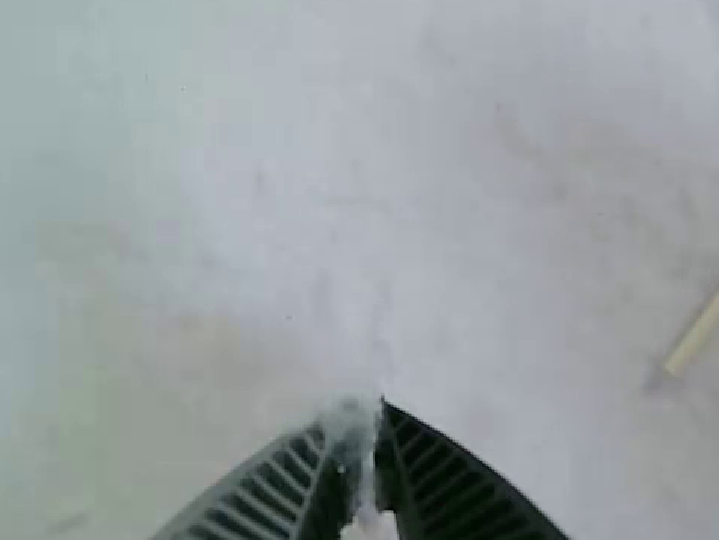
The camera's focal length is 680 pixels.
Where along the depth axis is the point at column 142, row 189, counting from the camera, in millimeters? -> 209 millimeters
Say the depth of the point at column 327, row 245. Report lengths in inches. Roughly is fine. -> 7 inches
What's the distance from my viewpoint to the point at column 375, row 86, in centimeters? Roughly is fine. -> 20 centimeters
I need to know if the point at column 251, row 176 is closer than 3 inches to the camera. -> no
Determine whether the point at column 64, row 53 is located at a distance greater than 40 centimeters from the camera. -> no
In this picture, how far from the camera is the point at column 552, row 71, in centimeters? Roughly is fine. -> 18 centimeters
